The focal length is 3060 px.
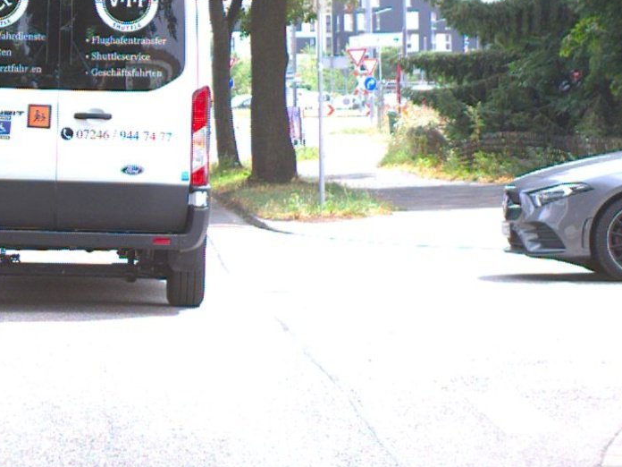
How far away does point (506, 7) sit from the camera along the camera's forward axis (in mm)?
67172

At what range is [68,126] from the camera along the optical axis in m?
18.7

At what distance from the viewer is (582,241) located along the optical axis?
75.9 ft

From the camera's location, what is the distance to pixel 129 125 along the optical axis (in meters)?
18.8

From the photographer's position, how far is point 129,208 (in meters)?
18.7

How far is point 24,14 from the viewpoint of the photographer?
1872 cm

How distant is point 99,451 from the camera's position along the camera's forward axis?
12418 millimetres

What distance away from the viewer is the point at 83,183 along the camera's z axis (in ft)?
61.4
